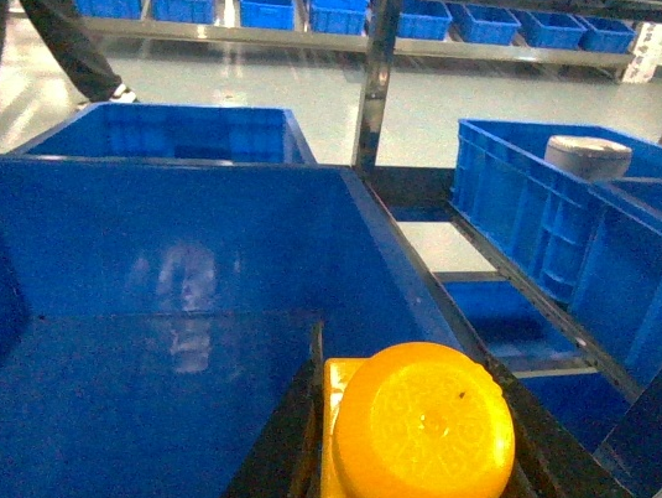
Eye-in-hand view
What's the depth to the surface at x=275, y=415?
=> 77 mm
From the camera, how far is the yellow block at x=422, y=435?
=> 67 mm
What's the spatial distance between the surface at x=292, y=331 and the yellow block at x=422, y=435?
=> 469 mm
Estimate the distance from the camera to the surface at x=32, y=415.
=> 414 mm
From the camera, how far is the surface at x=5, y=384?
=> 440 mm
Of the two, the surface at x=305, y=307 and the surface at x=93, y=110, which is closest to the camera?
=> the surface at x=305, y=307
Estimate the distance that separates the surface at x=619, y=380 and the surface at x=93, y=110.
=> 824 mm
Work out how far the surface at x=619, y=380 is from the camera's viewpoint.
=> 537 mm
